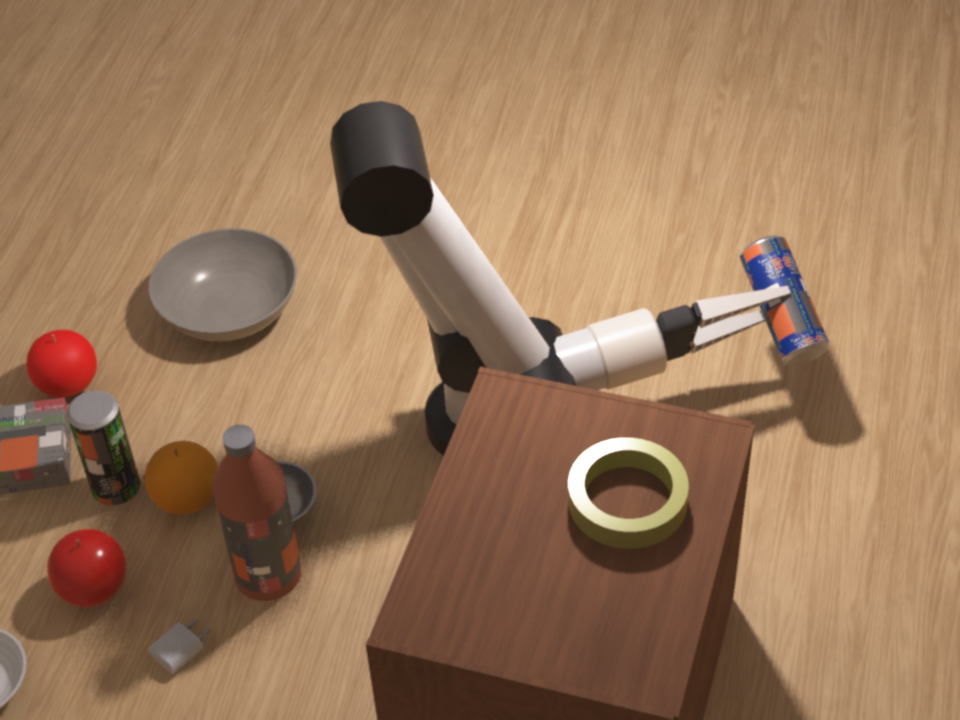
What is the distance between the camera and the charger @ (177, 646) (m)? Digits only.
1.70

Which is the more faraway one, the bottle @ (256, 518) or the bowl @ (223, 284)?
bowl

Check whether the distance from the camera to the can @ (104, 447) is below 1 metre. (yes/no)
No.

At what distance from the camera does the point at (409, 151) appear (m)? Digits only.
1.58

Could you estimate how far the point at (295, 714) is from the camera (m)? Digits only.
1.67

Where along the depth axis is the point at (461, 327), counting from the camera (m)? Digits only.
1.72

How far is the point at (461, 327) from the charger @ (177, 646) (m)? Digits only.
0.42

